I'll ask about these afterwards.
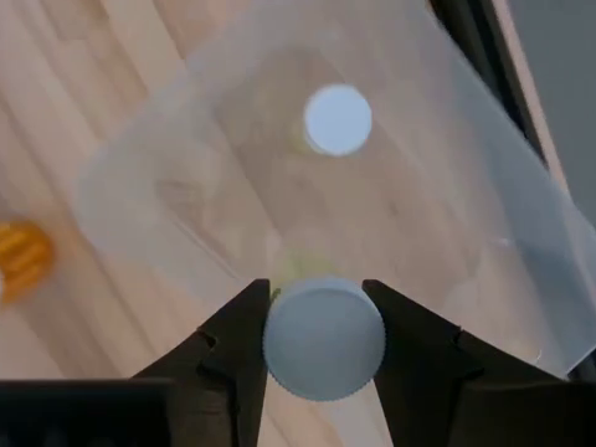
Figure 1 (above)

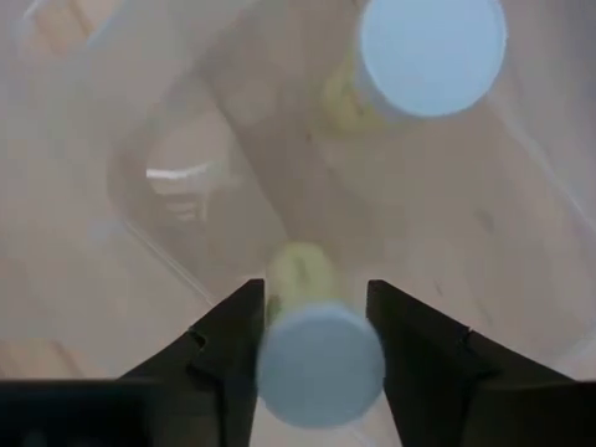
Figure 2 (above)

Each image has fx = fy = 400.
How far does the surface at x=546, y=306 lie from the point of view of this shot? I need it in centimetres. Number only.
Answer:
15.9
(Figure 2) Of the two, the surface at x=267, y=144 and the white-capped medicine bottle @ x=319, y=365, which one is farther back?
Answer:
surface at x=267, y=144
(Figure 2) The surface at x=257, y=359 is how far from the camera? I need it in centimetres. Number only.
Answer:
8.6
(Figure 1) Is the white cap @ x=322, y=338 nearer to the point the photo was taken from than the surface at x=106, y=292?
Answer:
Yes.
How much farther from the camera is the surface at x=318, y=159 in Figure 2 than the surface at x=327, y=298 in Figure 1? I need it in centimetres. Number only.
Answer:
5.8
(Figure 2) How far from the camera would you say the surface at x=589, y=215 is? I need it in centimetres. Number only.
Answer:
15.3
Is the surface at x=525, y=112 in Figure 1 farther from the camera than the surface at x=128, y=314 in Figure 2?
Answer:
Yes.
